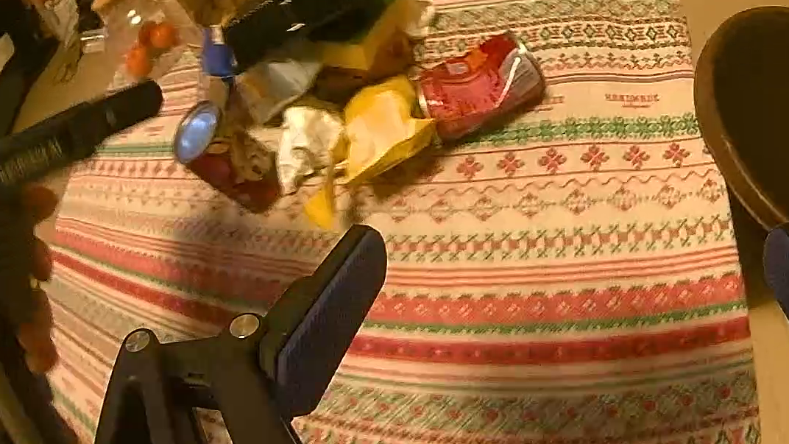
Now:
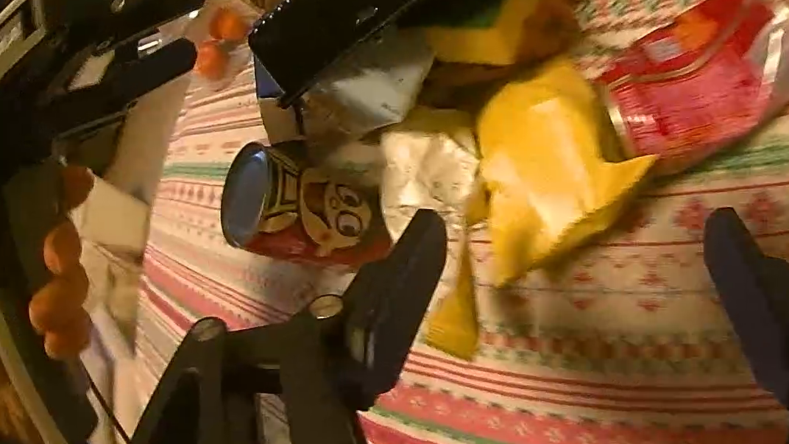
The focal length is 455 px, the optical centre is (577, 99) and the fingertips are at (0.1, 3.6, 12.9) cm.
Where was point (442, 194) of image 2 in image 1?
[320, 143]
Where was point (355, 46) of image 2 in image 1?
[285, 43]
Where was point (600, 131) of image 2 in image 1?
[412, 107]
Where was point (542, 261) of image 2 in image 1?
[374, 179]
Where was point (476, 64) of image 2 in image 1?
[348, 70]
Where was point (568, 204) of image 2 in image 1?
[390, 139]
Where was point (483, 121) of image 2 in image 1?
[347, 107]
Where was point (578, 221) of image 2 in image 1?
[394, 146]
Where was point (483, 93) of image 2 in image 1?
[350, 93]
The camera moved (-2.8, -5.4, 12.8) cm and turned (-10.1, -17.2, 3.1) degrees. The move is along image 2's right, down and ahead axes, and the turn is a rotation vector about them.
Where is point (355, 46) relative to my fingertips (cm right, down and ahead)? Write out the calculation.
Match in image 1: (285, 43)
Lens distortion: too large to triangulate
Estimated depth ≈ 14.8 cm
Right of the camera ≈ -7.9 cm
Down from the camera ≈ -1.9 cm
From the fingertips = (right, down, depth) - fingertips = (-7.9, -1.9, 14.8) - (0.1, 3.6, 12.9) = (-8.0, -5.5, 1.9) cm
If I closed now, would that point be between the fingertips? no
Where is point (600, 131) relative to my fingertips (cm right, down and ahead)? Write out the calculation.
Match in image 1: (412, 107)
Lens distortion: small
Without the rotation = (412, 107) rotated by (10.1, 17.2, -3.1) degrees = (553, 32)
Disparity in y = 32 - 131 = -99 px
Pixels from centre = 32 - 99 = -67 px
Depth = (focal length · move down - pixels from centre · move ahead) / disparity = (455 · (-5.4) - (-67) · 12.8) / (-99) = (-2457 - (-857.6)) / (-99) = -1599.4 / (-99) = 16.2 cm
Right of the camera = (x - centre x) · depth / focal length = (600 - 577) · 16.2 / 455 = 0.8 cm
Down from the camera = (y - centre y) · depth / focal length = (131 - 99) · 16.2 / 455 = 1.1 cm
From the fingertips = (right, down, depth) - fingertips = (0.8, 1.1, 16.2) - (0.1, 3.6, 12.9) = (0.7, -2.5, 3.3) cm
If I closed now, would that point be between the fingertips? no
